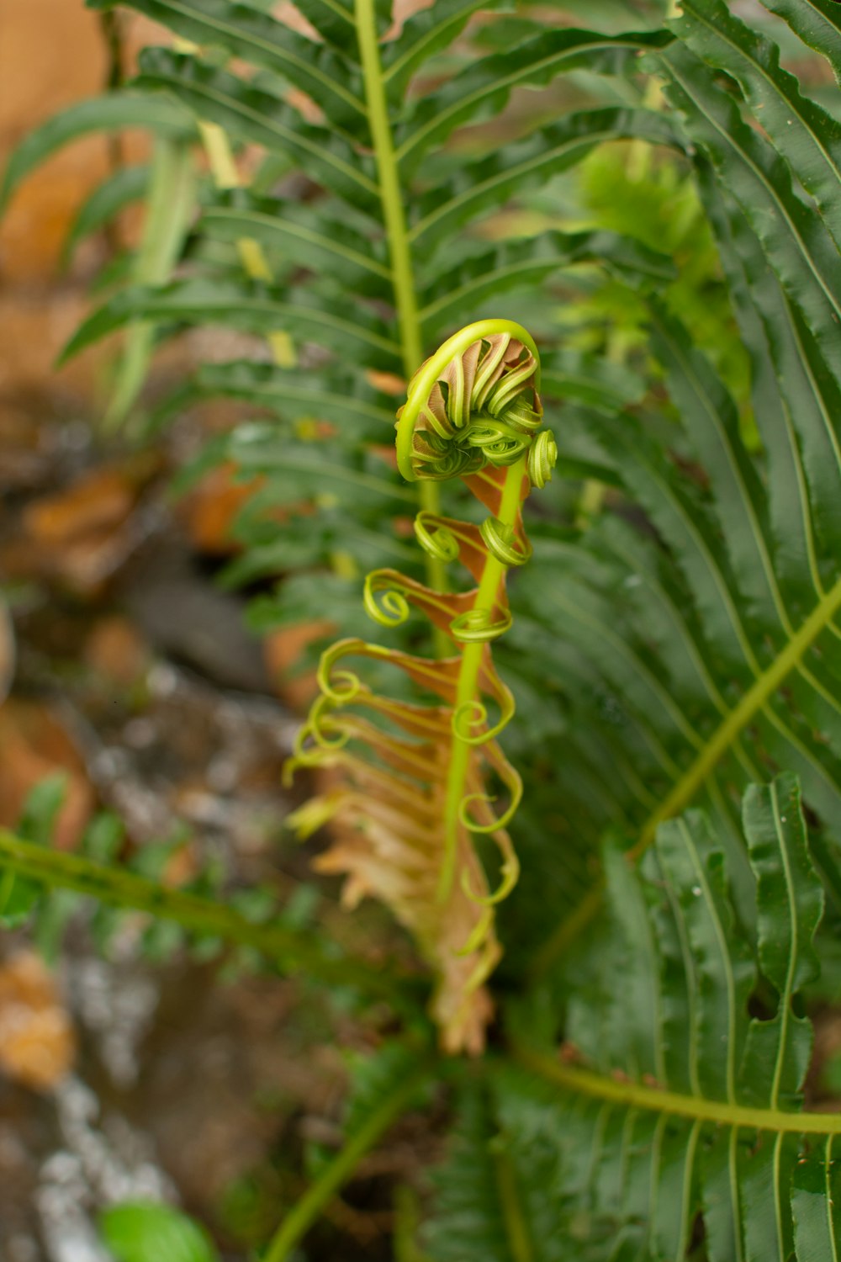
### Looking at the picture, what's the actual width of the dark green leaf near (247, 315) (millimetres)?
around 20 mm

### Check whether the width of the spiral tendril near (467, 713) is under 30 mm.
no

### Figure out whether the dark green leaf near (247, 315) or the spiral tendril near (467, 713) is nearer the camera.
the spiral tendril

